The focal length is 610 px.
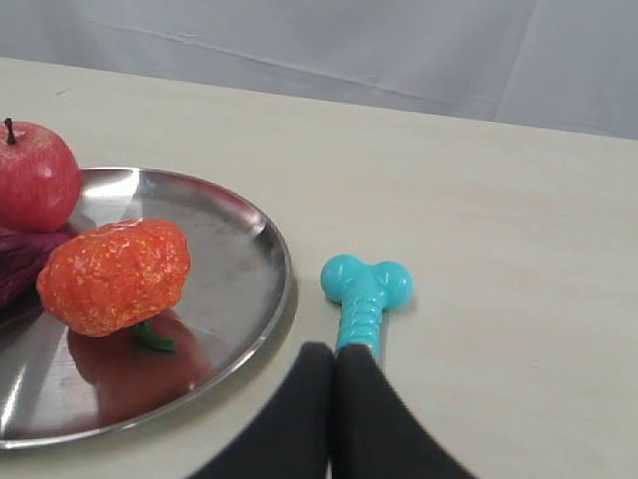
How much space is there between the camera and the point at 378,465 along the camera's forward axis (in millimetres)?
74

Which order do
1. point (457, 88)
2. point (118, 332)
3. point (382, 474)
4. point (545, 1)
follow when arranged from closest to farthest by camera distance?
1. point (382, 474)
2. point (118, 332)
3. point (545, 1)
4. point (457, 88)

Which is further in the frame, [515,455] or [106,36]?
[106,36]

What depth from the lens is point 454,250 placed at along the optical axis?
464mm

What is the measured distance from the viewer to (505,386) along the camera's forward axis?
1.173ft

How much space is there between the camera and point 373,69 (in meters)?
1.026

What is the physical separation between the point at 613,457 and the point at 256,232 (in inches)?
10.25

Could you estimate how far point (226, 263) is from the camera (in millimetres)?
424

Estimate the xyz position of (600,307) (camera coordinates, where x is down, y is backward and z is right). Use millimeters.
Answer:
(47, -421, 192)

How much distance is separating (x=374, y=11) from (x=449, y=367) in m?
0.750

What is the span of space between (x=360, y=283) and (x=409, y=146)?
0.847ft

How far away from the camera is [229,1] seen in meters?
0.993

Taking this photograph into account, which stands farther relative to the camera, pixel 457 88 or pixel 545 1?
pixel 457 88

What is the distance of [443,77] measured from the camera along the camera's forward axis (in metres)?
1.014

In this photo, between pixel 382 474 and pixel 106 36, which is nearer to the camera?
pixel 382 474

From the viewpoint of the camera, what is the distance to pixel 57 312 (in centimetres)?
33.7

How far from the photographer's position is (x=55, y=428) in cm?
30.8

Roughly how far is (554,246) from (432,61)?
603mm

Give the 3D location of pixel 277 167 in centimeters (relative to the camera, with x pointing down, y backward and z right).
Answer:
(-6.5, -55.0, -3.7)

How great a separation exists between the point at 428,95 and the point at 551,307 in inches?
26.86

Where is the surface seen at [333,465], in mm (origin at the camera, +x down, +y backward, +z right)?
(38, -103, 2)

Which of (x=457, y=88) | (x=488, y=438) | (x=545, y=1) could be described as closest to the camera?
(x=488, y=438)

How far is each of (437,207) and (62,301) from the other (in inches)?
12.03
